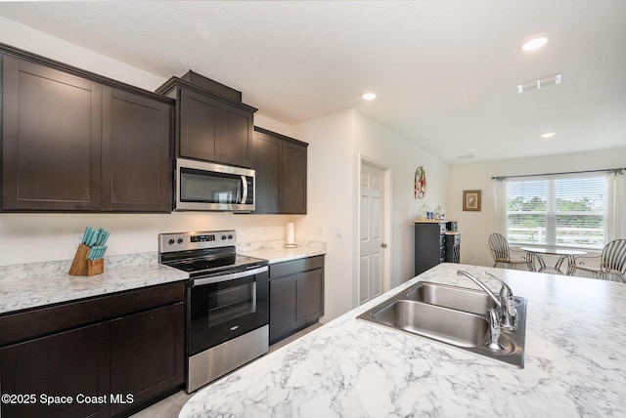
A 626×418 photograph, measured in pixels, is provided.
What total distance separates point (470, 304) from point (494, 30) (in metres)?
1.81

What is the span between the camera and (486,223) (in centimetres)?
602

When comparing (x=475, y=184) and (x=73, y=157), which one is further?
(x=475, y=184)

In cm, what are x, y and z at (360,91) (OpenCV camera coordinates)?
(48, -120, 262)

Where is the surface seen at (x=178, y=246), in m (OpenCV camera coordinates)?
(-1.26, 0.35, 2.41)

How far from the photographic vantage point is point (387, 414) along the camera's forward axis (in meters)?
0.63

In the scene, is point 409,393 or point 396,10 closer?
point 409,393

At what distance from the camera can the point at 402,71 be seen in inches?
88.8

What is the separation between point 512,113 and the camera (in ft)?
10.3

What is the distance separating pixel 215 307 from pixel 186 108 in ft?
5.38

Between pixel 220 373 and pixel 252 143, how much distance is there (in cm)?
210

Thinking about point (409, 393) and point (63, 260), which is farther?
point (63, 260)

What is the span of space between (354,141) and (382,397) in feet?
8.83

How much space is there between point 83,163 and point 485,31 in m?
2.86

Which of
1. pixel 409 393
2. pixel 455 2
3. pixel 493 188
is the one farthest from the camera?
pixel 493 188

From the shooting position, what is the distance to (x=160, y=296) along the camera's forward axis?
1.79 m

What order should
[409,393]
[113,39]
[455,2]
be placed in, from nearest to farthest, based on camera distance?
[409,393], [455,2], [113,39]

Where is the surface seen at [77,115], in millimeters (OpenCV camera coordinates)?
(-1566, -622, 1715)

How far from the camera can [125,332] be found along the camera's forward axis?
163 cm

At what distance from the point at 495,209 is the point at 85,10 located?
23.5 feet

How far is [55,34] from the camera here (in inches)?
71.7

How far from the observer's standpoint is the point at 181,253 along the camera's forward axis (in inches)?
95.6

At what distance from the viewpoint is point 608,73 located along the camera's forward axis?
88.0 inches
